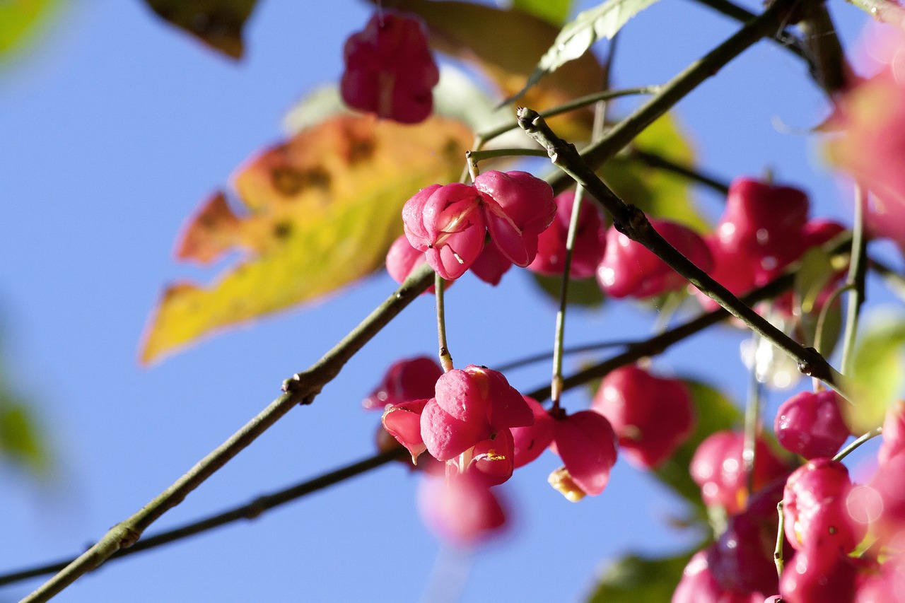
max dimension of the pink fruit at <645, 265> (millimetres): 12
the four-lobed fruit at <645, 413> width, estimated (millimetres): 12
greater camera distance (the pink fruit at <645, 265>, the autumn leaf at <306, 221>): autumn leaf
the four-lobed fruit at <645, 413> depth value (millimetres): 192
